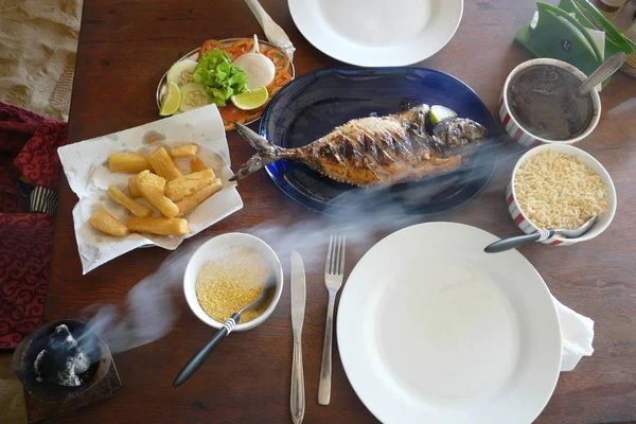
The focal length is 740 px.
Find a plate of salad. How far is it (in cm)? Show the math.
Position in the image: (226, 80)
Edges: (157, 92), (293, 66)
Span in pixels = sqrt((293 - 157)^2 + (92 - 66)^2) = 138 px
Physical span ≈ 17.5 cm
Depth = focal length * physical span / span in pixels = 740 * 17.5 / 138 = 93.8 cm
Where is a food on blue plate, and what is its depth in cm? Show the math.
Position in the image: (377, 148)
Edges: (231, 178), (483, 140)
Span in pixels = sqrt((483 - 231)^2 + (178 - 140)^2) = 255 px
Physical span ≈ 31.0 cm
Depth = focal length * physical span / span in pixels = 740 * 31.0 / 255 = 90.0 cm
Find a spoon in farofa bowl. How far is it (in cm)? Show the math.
Position in the image: (224, 333)
Edges: (173, 385), (275, 277)
Span in pixels = sqrt((275 - 173)^2 + (385 - 277)^2) = 149 px
Physical span ≈ 15.4 cm
Depth = focal length * physical span / span in pixels = 740 * 15.4 / 149 = 76.5 cm
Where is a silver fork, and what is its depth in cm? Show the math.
Position in the image: (333, 290)
Edges: (322, 403), (337, 237)
Span in pixels = sqrt((337 - 322)^2 + (403 - 237)^2) = 167 px
Physical span ≈ 19.1 cm
Depth = focal length * physical span / span in pixels = 740 * 19.1 / 167 = 84.6 cm
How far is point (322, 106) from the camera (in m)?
0.941
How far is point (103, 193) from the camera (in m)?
0.864
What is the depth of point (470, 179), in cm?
89.8
